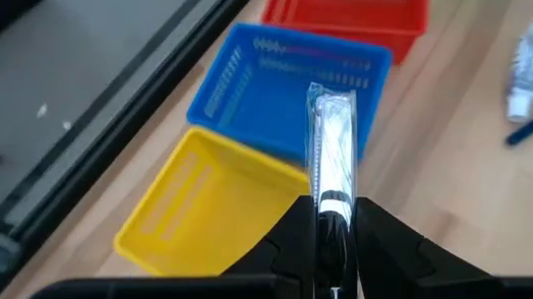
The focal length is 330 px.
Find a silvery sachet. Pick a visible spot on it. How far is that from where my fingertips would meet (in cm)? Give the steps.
Where the fingertips would meet: at (335, 215), depth ≈ 11.0 cm
Silvery sachet: at (332, 150), depth ≈ 10.9 cm
Ahead = object depth − fingertip depth = 10.9 − 11.0 = -0.1 cm
Right of the fingertips ≈ -0.1 cm
Down from the fingertips ≈ -2.2 cm
Distance = √(ahead² + right² + down²) = √((-0.1)² + (-0.1)² + (-2.2)²) = 2.2 cm
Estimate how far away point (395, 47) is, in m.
0.32
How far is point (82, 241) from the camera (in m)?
0.31
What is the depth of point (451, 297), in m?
0.04
